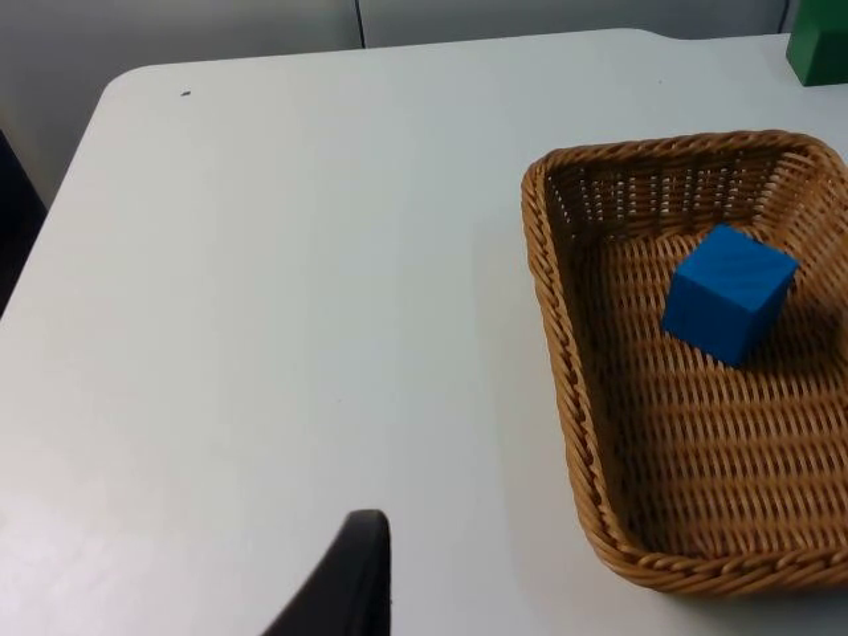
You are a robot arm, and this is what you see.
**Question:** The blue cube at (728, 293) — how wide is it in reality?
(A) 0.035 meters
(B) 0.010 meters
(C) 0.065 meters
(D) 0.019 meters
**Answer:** (C)

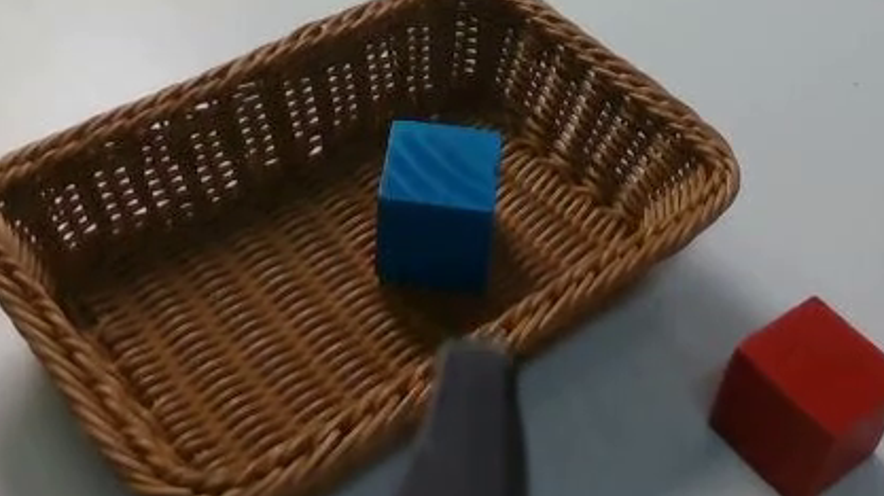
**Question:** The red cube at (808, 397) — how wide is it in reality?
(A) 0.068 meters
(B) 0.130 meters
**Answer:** (A)

